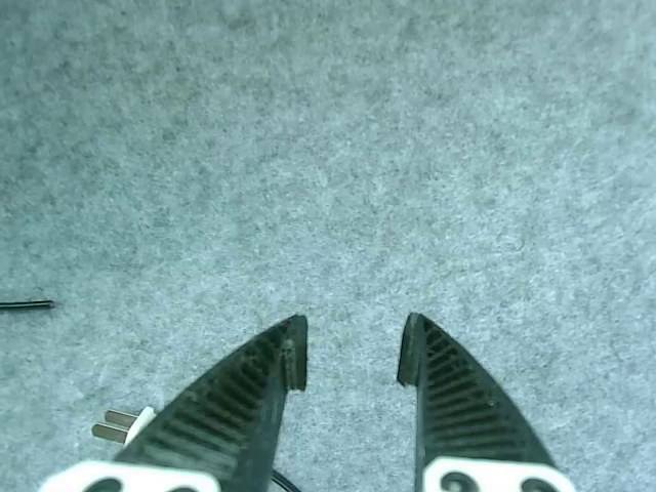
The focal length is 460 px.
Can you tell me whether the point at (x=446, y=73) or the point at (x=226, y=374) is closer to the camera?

the point at (x=226, y=374)

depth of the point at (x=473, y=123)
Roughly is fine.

about 19 cm

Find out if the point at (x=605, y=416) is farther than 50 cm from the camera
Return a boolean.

false

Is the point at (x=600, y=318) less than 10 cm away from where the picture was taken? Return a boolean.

false

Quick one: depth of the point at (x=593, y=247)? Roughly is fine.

about 20 cm

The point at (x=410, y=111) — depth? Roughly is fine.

about 19 cm

